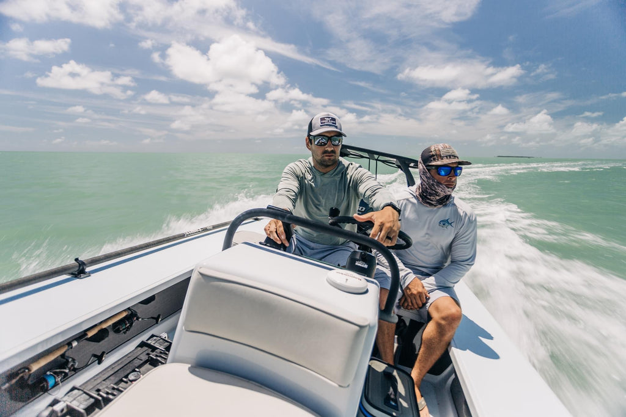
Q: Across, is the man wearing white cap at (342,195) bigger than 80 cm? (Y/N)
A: N
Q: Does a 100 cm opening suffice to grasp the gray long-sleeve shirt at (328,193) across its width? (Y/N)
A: Y
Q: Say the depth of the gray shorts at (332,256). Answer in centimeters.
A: Its depth is about 150.1 cm.
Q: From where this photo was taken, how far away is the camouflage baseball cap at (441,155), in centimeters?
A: Approximately 157.2 cm.
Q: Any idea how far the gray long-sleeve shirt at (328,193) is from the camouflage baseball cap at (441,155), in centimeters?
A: Close to 57.2 cm.
